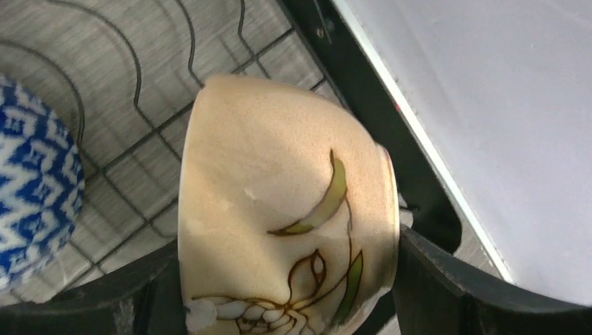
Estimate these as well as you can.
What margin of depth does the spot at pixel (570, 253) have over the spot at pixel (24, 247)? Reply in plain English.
About 13.8 cm further away.
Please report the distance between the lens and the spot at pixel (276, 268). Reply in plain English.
Depth: 10.3 cm.
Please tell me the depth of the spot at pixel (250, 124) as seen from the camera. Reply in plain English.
10.8 cm.
